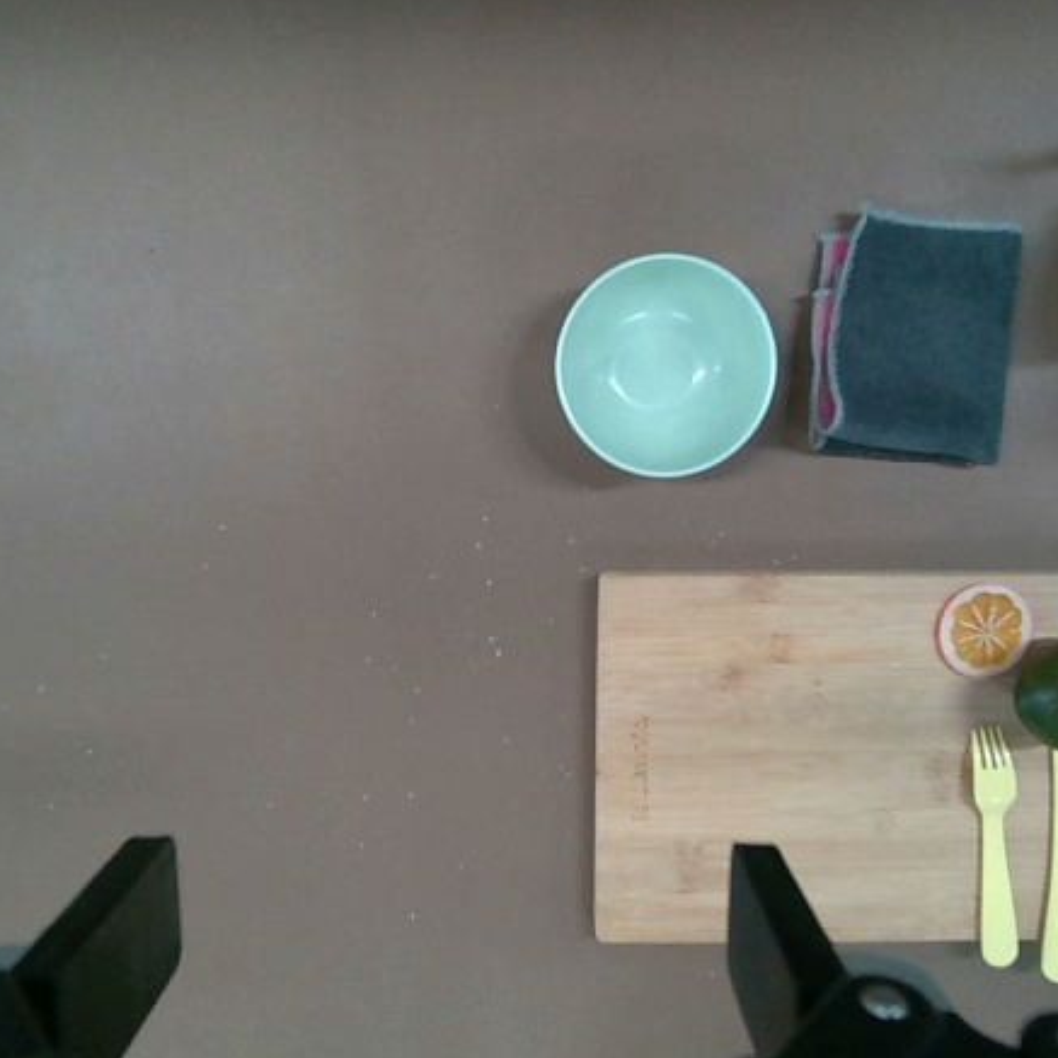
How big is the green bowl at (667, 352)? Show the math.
True span: about 12.2 cm
Edges: (665, 255), (665, 475)
Apparent span = 475 - 255 = 220 px
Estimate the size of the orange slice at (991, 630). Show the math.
True span: about 5.7 cm
Edges: (938, 630), (1032, 630)
Apparent span = 1032 - 938 = 94 px
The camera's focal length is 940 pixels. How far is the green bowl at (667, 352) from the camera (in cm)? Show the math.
Distance from the camera = focal length * true span / apparent span = 940 * 12.2 / 220 = 52.1 cm
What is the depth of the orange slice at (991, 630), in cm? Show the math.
Distance from the camera = focal length * true span / apparent span = 940 * 5.7 / 94 = 57.0 cm
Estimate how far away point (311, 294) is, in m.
0.559
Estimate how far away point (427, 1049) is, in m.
0.621
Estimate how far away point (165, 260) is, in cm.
55.7
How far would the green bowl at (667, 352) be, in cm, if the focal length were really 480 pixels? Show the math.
Distance from the camera = focal length * true span / apparent span = 480 * 12.2 / 220 = 26.6 cm
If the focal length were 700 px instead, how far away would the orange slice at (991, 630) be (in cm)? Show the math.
Distance from the camera = focal length * true span / apparent span = 700 * 5.7 / 94 = 42.4 cm
